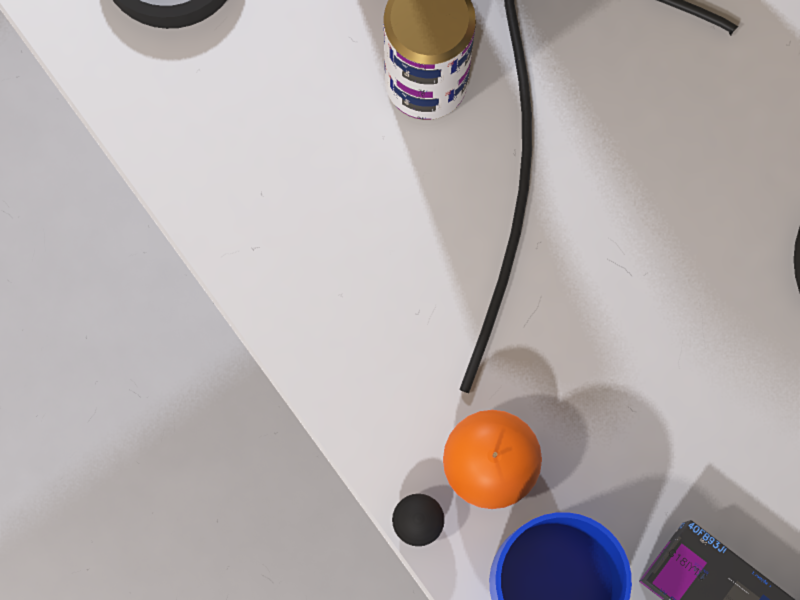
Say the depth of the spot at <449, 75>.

about 1.14 meters

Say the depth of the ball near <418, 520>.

about 1.16 meters

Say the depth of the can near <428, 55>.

about 1.10 meters

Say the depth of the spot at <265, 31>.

about 1.24 meters

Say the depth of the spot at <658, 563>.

about 1.15 meters

